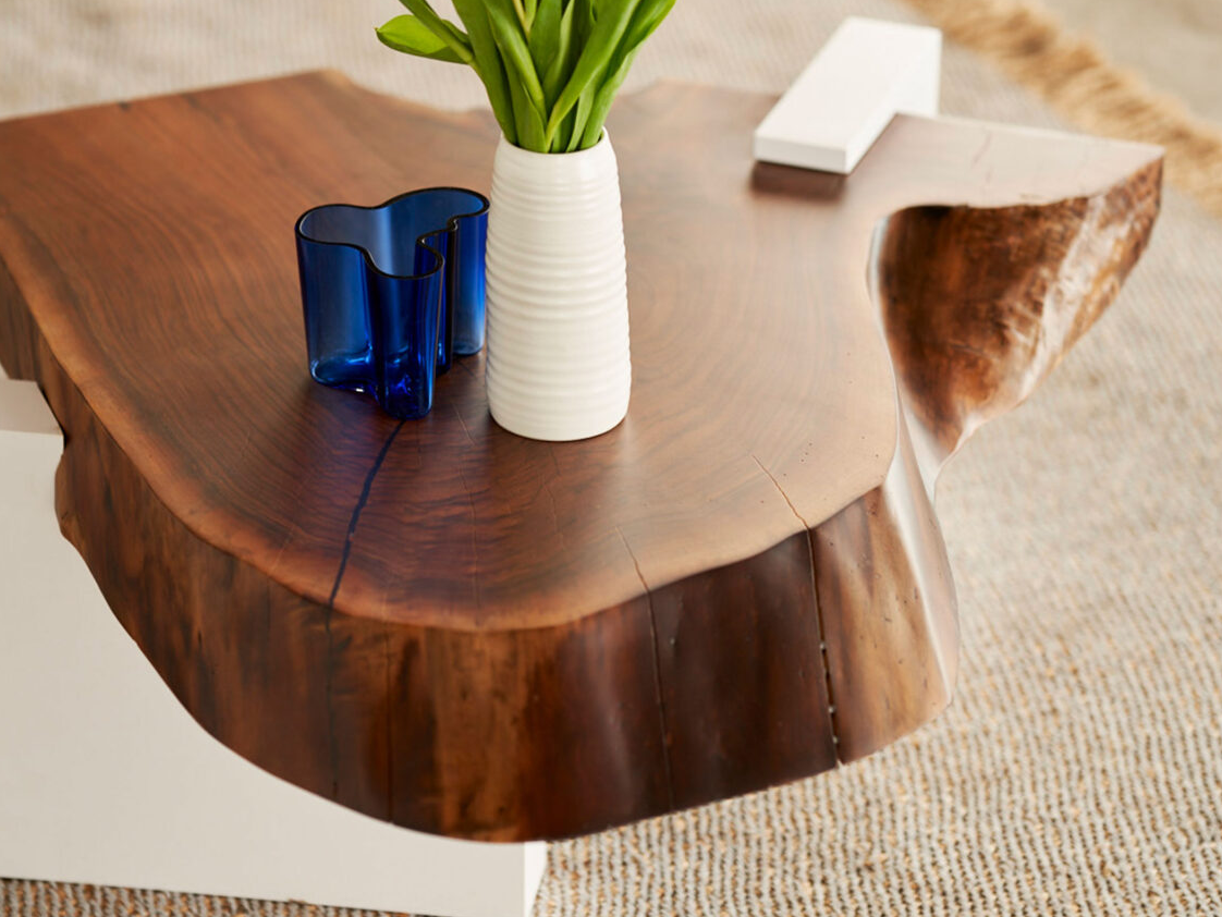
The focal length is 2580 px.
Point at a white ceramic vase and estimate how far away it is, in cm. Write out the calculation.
Position in the image: (555, 293)
Endpoints: (552, 156), (558, 438)
Apparent span = sqrt((558 - 552)**2 + (438 - 156)**2) = 282 px
True span ~ 21.5 cm
Depth = focal length * true span / apparent span = 2580 * 21.5 / 282 = 196.7 cm
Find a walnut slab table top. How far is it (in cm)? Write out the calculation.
Position in the image: (485, 532)
Endpoints: (5, 365), (1011, 404)
Apparent span = sqrt((1011 - 5)**2 + (404 - 365)**2) = 1007 px
True span ~ 79.7 cm
Depth = focal length * true span / apparent span = 2580 * 79.7 / 1007 = 204.2 cm
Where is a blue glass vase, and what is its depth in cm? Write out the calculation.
Position in the image: (392, 293)
Endpoints: (362, 390), (426, 190)
Apparent span = sqrt((426 - 362)**2 + (390 - 190)**2) = 210 px
True span ~ 16.9 cm
Depth = focal length * true span / apparent span = 2580 * 16.9 / 210 = 207.6 cm
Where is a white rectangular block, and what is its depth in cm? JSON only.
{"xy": [137, 738], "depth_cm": 223.9}
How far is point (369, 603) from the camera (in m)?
1.863
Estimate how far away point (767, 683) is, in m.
1.930
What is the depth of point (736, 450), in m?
2.016
